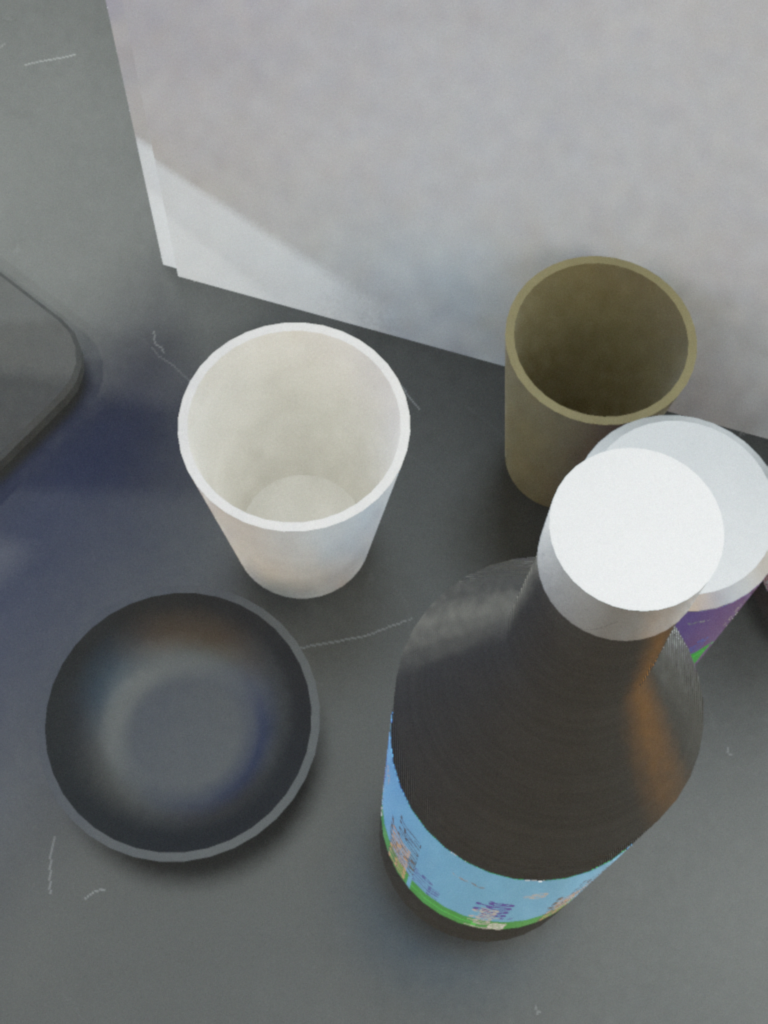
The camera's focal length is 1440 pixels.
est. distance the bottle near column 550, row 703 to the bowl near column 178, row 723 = 26cm
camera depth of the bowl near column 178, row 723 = 53cm
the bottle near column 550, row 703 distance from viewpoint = 30cm
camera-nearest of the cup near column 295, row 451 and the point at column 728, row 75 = the point at column 728, row 75
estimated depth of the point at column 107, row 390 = 59cm
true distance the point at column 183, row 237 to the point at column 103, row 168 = 8cm
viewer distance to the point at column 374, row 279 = 57cm
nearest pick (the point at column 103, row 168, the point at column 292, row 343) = the point at column 292, row 343
